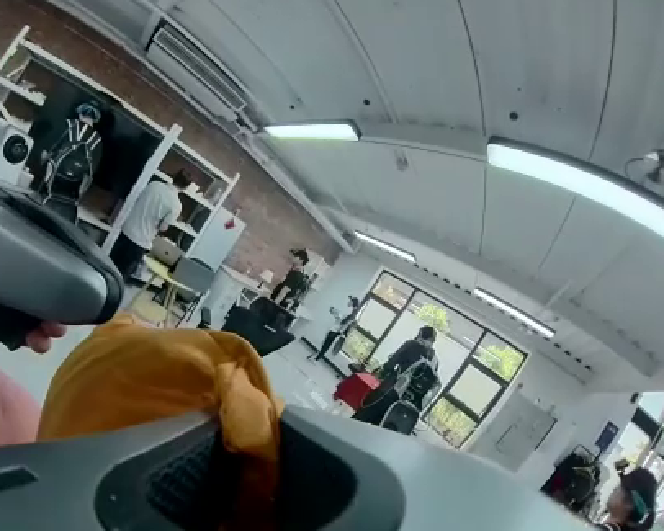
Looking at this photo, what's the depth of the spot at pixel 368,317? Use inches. around 238.0 inches
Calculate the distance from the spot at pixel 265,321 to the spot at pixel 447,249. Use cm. around 299.5 centimetres
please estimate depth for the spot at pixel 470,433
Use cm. around 434.5 centimetres
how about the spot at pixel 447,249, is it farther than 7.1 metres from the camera no
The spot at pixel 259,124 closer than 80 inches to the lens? no
